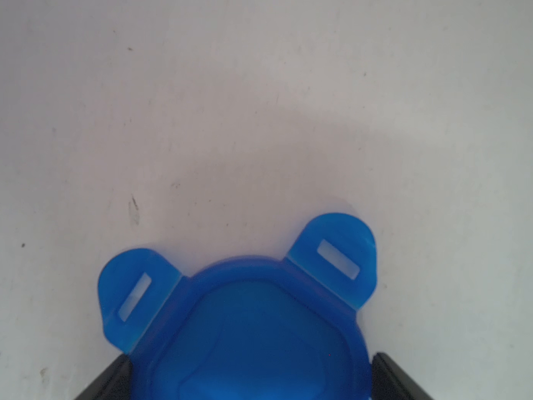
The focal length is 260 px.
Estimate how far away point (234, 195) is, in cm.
10.0
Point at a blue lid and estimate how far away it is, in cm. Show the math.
Position in the image: (241, 341)
Endpoints: (103, 321), (355, 321)
Span in the image = 355 - 103 = 252 px
Real span ≈ 8.9 cm
Depth = focal length * real span / span in the image = 260 * 8.9 / 252 = 9.2 cm
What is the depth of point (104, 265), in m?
0.098
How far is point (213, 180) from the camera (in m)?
0.100
